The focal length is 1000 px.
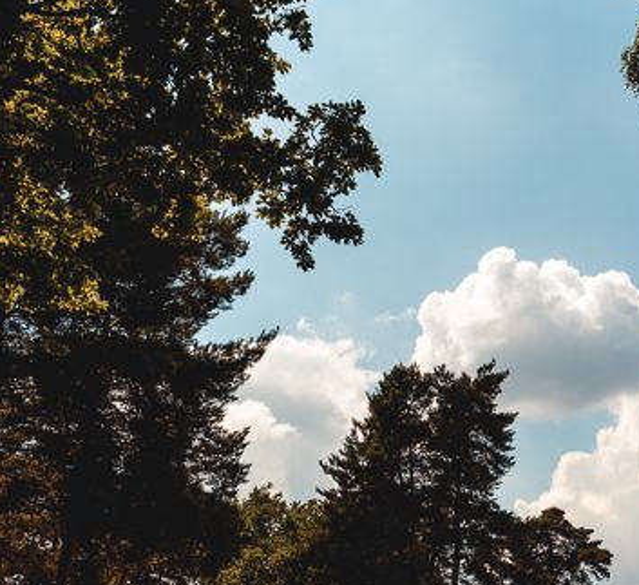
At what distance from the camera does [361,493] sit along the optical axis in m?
47.8

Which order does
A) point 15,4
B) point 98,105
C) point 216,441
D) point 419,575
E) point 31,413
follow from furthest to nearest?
point 419,575 → point 216,441 → point 31,413 → point 98,105 → point 15,4

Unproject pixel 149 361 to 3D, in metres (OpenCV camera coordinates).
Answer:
(-3.49, 1.41, 20.41)

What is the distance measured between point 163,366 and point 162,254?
105 inches

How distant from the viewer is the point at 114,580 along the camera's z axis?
30750 mm

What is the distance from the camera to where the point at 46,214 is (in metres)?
12.9

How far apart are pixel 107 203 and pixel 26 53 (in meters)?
3.75

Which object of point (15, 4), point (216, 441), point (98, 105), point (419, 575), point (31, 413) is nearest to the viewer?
point (15, 4)

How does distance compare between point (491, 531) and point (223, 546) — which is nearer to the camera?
point (223, 546)

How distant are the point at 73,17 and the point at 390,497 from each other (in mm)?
38058

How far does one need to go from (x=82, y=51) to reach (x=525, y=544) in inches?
1620

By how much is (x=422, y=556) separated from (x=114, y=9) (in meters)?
36.8

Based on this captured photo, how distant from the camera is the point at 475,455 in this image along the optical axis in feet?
155

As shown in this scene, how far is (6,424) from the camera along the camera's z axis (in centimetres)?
2066

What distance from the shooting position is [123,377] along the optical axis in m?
21.9

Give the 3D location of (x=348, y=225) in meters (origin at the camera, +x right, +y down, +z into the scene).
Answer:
(0.33, -0.77, 11.73)

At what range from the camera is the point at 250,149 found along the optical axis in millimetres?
11563

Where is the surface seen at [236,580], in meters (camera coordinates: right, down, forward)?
(-4.31, 14.84, 51.07)

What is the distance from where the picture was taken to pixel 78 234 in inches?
511

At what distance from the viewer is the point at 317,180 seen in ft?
38.4

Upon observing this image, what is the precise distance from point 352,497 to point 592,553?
16431 millimetres

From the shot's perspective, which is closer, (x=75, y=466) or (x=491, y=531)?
(x=75, y=466)

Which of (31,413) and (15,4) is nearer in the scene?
(15,4)
